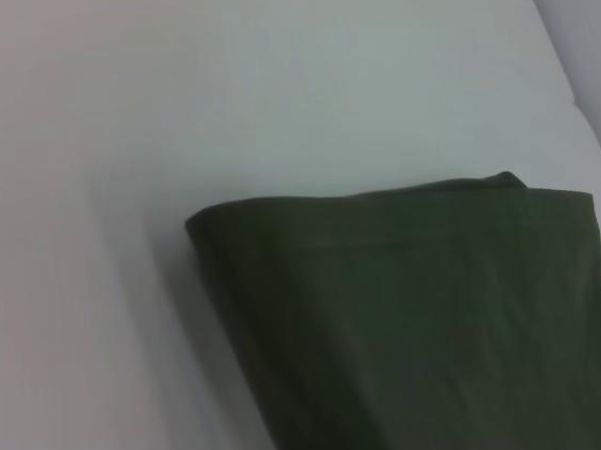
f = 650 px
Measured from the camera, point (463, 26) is 0.532m away.
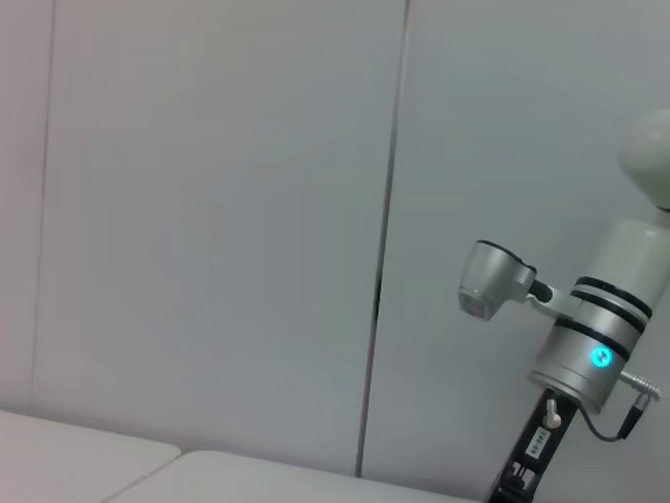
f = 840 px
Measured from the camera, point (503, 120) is 0.806m away.
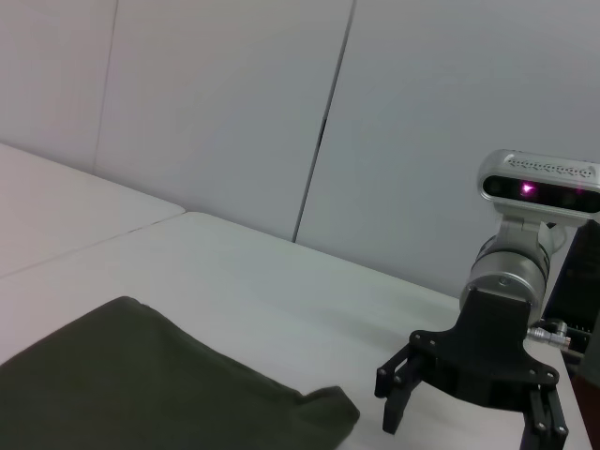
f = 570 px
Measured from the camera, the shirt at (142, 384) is 0.465m away.
